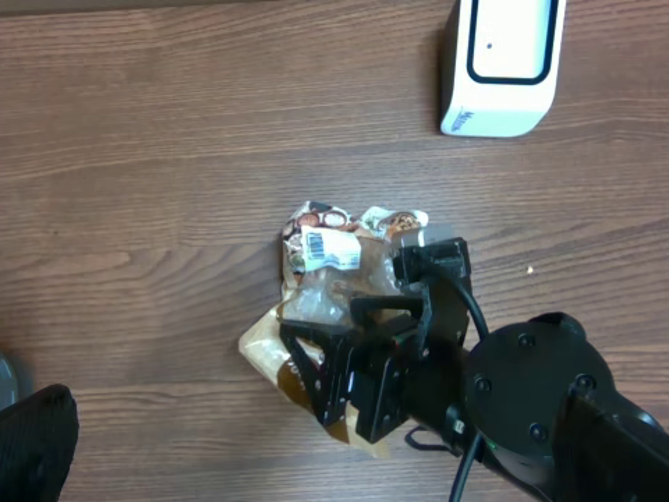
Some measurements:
Question: How far should you strafe to line up with the white label seen at (332, 248), in inches?
Answer: right by 0.8

Question: Along the approach vector, what's the offset from the TCP to the white label seen at (332, 248), in inches?
Answer: 10.9

